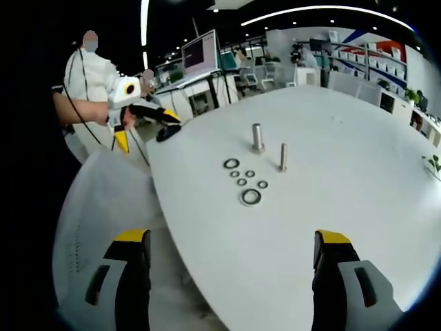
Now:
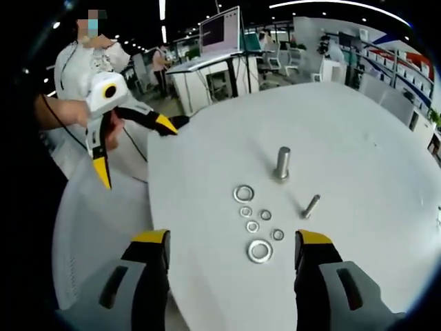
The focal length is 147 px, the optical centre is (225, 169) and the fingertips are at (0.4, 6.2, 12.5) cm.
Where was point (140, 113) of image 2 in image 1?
[150, 108]
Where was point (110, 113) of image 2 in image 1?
[125, 109]
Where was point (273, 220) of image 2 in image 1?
[256, 176]
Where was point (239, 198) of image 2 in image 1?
[228, 167]
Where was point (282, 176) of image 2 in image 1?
[259, 148]
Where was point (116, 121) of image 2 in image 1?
[128, 119]
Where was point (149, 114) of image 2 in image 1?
[158, 109]
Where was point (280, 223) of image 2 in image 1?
[263, 177]
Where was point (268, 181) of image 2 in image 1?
[249, 153]
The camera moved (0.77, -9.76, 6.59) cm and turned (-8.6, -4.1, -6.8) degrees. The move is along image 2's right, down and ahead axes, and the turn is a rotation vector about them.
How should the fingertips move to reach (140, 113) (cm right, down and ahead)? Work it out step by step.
In image 1: (150, 108)
Lens distortion: too large to triangulate
Depth: about 18.9 cm
Right of the camera: about -13.3 cm
Down from the camera: about -8.7 cm
From the fingertips = (right, down, depth) - fingertips = (-13.3, -8.7, 18.9) - (0.4, 6.2, 12.5) = (-13.7, -14.9, 6.4) cm
Between the fingers? no
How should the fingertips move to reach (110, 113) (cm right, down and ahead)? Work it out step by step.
In image 1: (125, 109)
Lens distortion: too large to triangulate
Depth: about 18.4 cm
Right of the camera: about -20.2 cm
Down from the camera: about -9.8 cm
From the fingertips = (right, down, depth) - fingertips = (-20.2, -9.8, 18.4) - (0.4, 6.2, 12.5) = (-20.6, -16.0, 5.9) cm
Between the fingers? no
